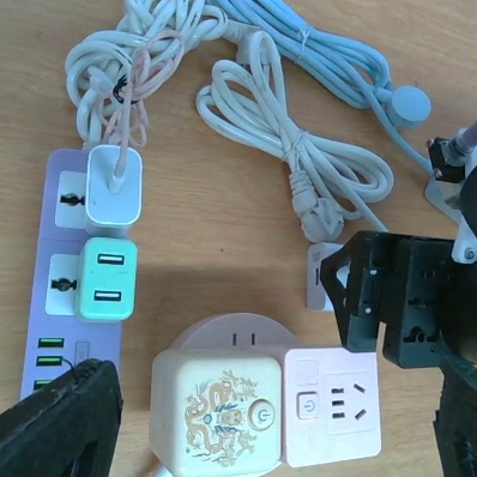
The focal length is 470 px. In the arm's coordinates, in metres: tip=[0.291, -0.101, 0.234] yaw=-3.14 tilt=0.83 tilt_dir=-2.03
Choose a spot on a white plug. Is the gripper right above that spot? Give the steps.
White plug: at (113, 212)
Spot straight below the gripper: (117, 360)
Gap right in the picture ≈ -0.019 m
Gap up in the picture ≈ 0.074 m
Picture right, in the arm's axes = (cos(yaw), sin(yaw)) = (cos(-3.14), sin(-3.14)) = (-1.000, -0.002)
Picture up, in the arm's axes = (-sin(yaw), cos(yaw)) = (0.002, -1.000)
Move = gap right · picture right + gap up · picture up = -0.019 · (-1.000, -0.002) + 0.074 · (0.002, -1.000) = (0.019, -0.074) m
Target = tip + move = (0.291, -0.101) + (0.019, -0.074) = (0.310, -0.175) m
Distance to move = √(0.019² + (-0.074)²) = 0.076 m
Lined up (within 0.02 m)? 0.076 ≥ 0.02, so no
